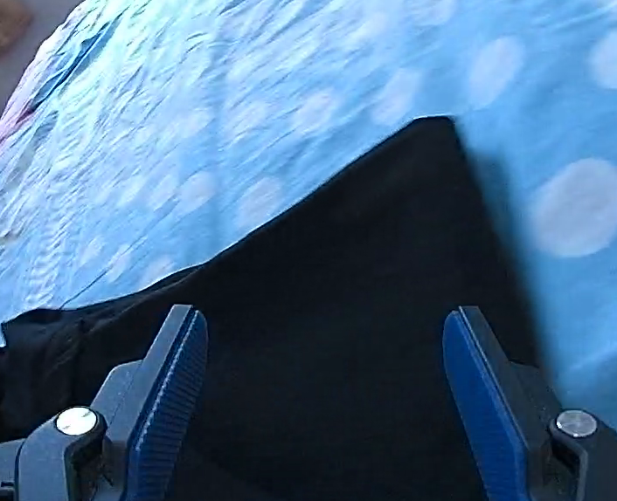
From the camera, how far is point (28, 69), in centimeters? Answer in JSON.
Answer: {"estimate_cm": 134.5}
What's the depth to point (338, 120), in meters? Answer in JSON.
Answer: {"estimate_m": 0.266}
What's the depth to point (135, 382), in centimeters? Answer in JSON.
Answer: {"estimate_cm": 9.1}
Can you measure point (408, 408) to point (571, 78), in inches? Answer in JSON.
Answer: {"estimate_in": 4.8}
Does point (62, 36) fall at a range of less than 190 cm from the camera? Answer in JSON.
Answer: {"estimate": true}
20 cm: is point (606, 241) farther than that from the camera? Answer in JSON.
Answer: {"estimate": false}
